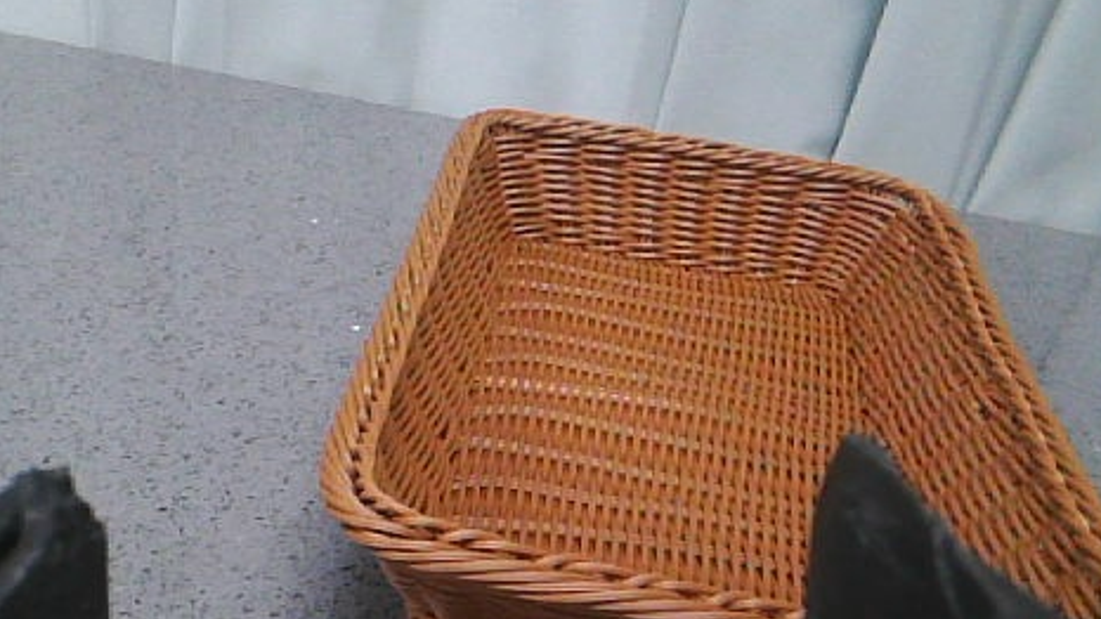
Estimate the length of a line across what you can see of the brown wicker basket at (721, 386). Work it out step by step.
True size ≈ 24.6 cm
Edge pixels: (360, 357), (1095, 487)
Size in the image = √((1095 - 360)² + (487 - 357)²) = 746 px
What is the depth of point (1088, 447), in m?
0.532
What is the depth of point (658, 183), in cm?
59.1
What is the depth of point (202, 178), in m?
0.624
